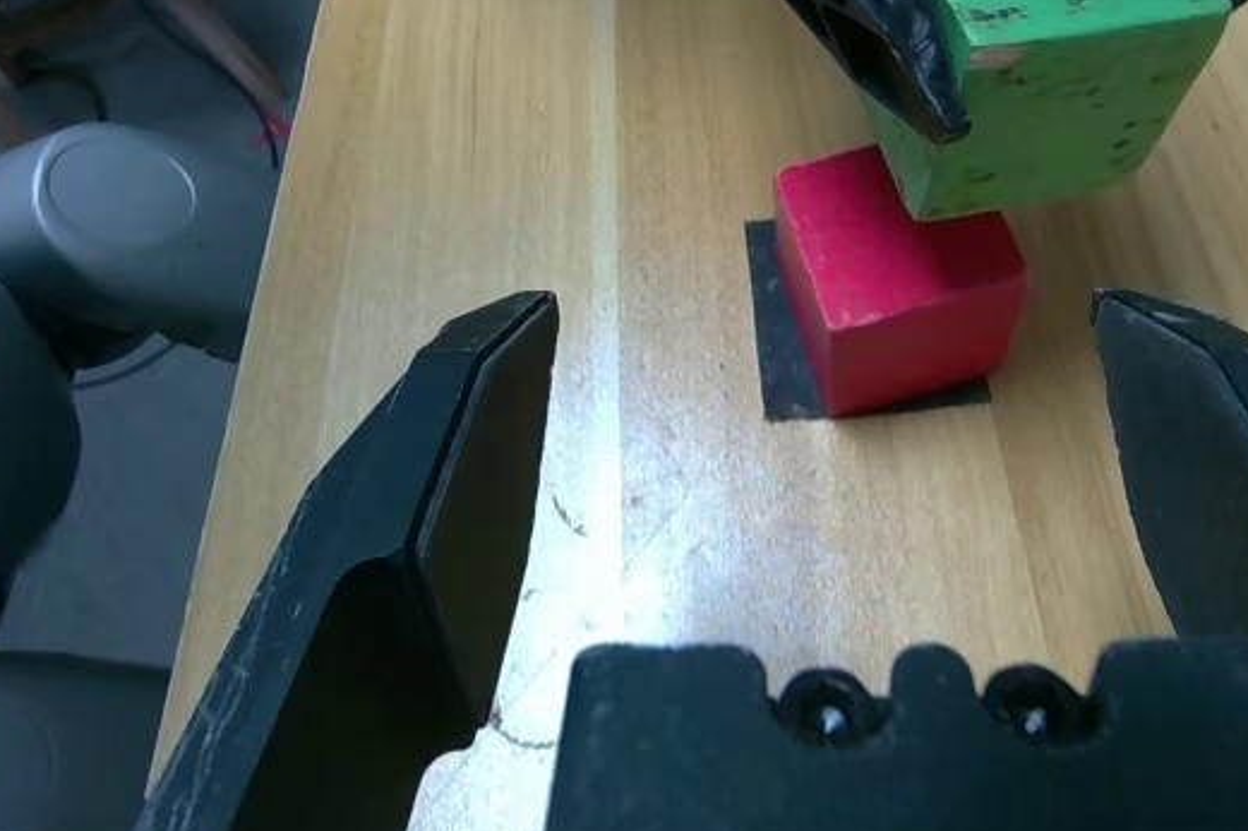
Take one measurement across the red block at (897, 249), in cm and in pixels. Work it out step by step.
Actual size ~ 5.4 cm
Endpoints: (869, 146), (936, 389)
Apparent size = sqrt((936 - 869)**2 + (389 - 146)**2) = 252 px
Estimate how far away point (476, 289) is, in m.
0.234
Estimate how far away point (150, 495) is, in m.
1.093
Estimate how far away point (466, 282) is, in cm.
23.5
